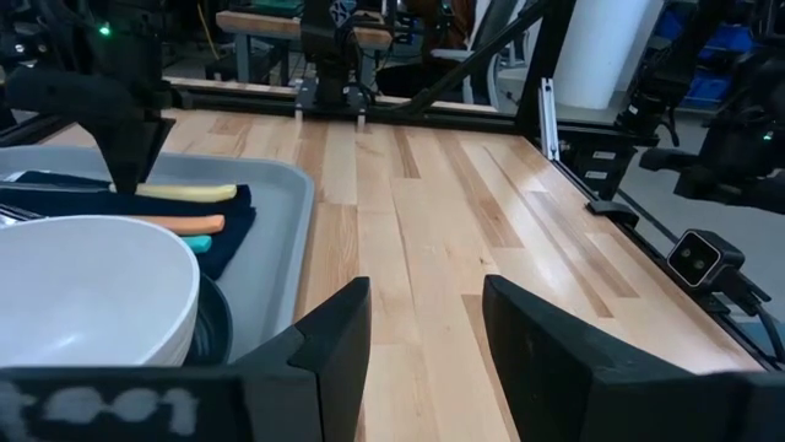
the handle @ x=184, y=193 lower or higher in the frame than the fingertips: higher
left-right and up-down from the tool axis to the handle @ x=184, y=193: 219 mm to the left / 49 mm down
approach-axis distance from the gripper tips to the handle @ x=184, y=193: 281 mm
